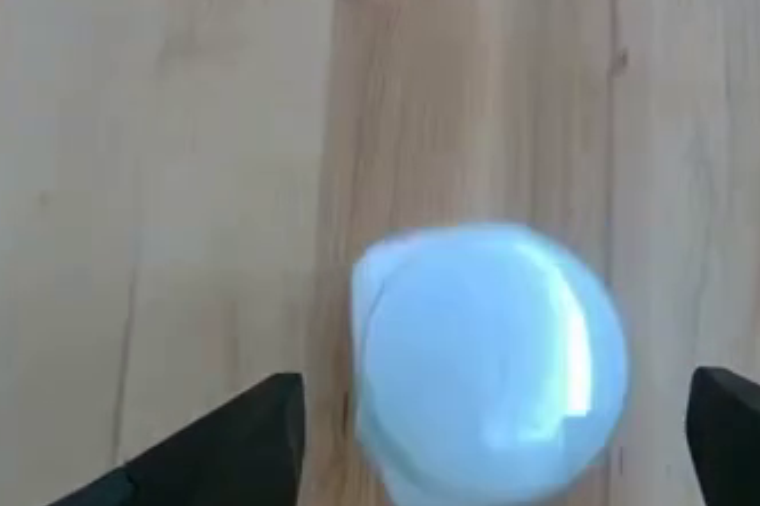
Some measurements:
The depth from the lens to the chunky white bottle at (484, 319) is 4 inches.
